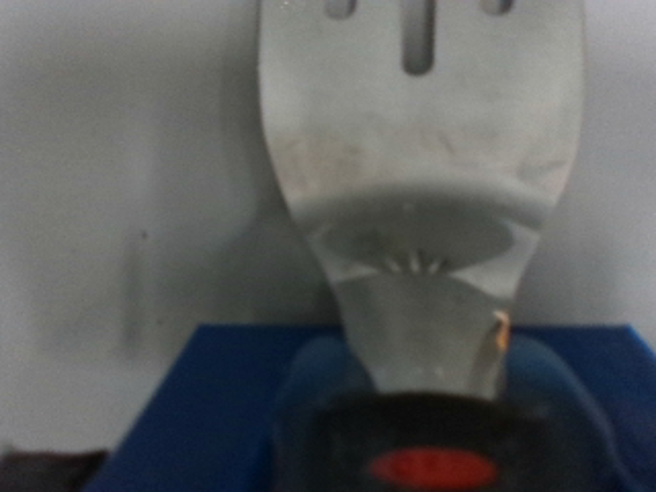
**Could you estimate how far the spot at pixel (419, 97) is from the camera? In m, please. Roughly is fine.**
0.08 m.

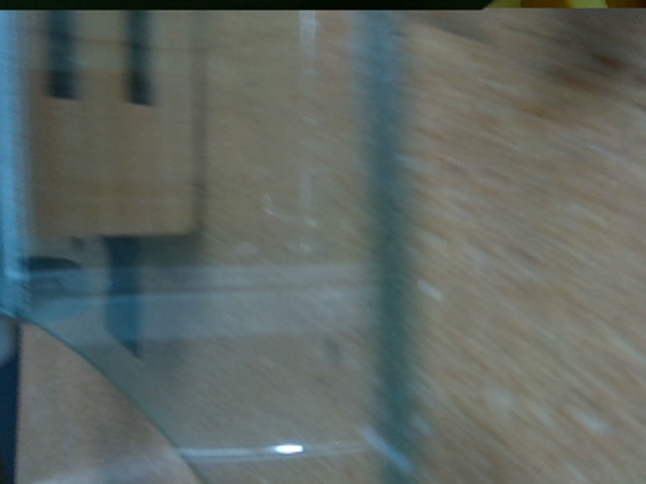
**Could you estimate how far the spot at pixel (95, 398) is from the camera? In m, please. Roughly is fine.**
0.39 m.

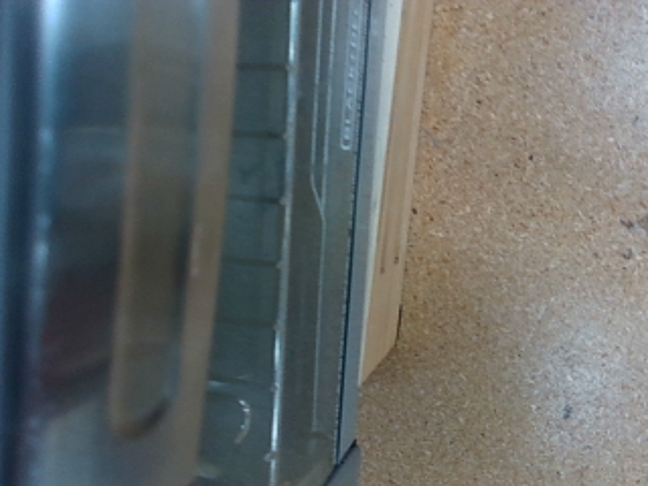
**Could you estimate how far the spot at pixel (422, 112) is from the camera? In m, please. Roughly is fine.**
0.29 m.

